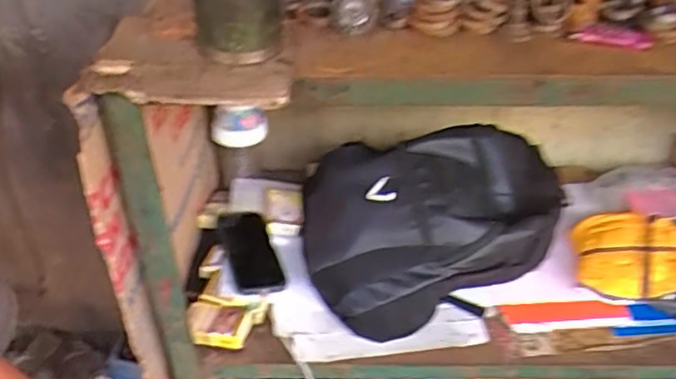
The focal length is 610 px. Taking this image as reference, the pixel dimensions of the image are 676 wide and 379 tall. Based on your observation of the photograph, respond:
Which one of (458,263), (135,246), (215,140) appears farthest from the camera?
(215,140)

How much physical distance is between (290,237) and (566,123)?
0.629 metres

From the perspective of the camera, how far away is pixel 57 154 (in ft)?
4.087

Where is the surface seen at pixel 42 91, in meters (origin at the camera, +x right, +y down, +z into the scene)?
(-0.564, -0.186, 1.168)

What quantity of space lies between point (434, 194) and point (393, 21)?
0.859 ft

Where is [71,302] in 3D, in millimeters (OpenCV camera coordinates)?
(-637, 269, 1464)

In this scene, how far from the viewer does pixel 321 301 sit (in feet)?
3.049

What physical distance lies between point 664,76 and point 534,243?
312 mm

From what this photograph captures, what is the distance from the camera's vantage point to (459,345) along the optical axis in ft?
2.851

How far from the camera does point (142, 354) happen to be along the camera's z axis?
30.74 inches

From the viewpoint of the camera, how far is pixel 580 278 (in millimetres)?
930

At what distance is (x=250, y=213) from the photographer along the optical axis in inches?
40.64

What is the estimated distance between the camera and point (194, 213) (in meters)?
1.009

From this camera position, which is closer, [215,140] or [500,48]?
[500,48]

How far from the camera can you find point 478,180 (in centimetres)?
89.1

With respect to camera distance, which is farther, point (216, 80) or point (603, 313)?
point (603, 313)

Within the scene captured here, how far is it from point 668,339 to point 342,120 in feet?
2.208

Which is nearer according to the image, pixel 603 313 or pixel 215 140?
pixel 603 313

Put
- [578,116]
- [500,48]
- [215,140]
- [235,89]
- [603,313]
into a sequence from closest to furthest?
[235,89], [500,48], [603,313], [215,140], [578,116]

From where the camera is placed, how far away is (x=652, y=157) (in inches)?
52.07

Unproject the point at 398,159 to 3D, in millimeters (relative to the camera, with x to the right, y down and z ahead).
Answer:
(88, -44, 897)

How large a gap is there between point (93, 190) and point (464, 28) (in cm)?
42.2

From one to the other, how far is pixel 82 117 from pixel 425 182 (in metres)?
0.467
